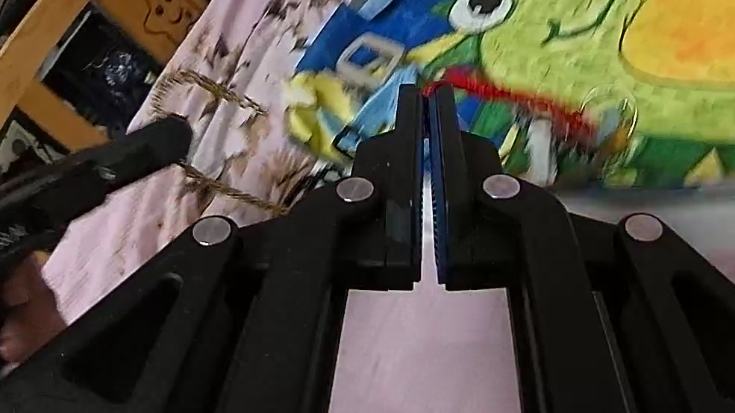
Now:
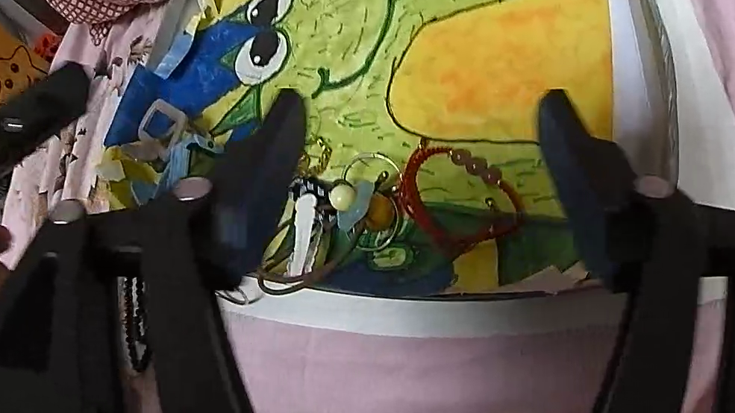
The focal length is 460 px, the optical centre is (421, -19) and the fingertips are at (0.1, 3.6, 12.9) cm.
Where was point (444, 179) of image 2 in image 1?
[672, 113]
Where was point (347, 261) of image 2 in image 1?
[580, 180]
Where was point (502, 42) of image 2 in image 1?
[722, 9]
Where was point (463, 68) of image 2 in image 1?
[690, 27]
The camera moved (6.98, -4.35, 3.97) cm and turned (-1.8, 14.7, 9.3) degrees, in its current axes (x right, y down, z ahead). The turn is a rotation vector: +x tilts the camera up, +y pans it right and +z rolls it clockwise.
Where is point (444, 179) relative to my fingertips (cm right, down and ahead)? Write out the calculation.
Match in image 1: (672, 113)
Lens distortion: large, but it mostly cancels out here
Without the rotation = (672, 113) rotated by (1.8, -14.7, -9.3) degrees = (549, 56)
Shift in y = 56 - 179 = -123 px
Pixels from centre = 56 - (-19) = 75 px
Depth = (focal length × move down - pixels from centre × move ahead) / shift = (460 × (-4.35) - 75 × 3.97) / (-123) = (-2001 - 297.75) / (-123) = -2298.75 / (-123) = 18.7 cm
Right of the camera ≈ 1.0 cm
Down from the camera ≈ 8.6 cm
From the fingertips = (right, down, depth) - fingertips = (1.0, 8.6, 18.7) - (0.1, 3.6, 12.9) = (0.9, 5.0, 5.8) cm
Between the fingers? no
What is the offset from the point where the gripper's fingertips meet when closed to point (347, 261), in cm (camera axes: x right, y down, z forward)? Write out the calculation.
Match in image 1: (580, 180)
Lens distortion: too large to triangulate
Depth ≈ 16.7 cm
Right of the camera ≈ -3.2 cm
Down from the camera ≈ 11.9 cm
From the fingertips = (right, down, depth) - fingertips = (-3.2, 11.9, 16.7) - (0.1, 3.6, 12.9) = (-3.3, 8.3, 3.8) cm
Between the fingers? no
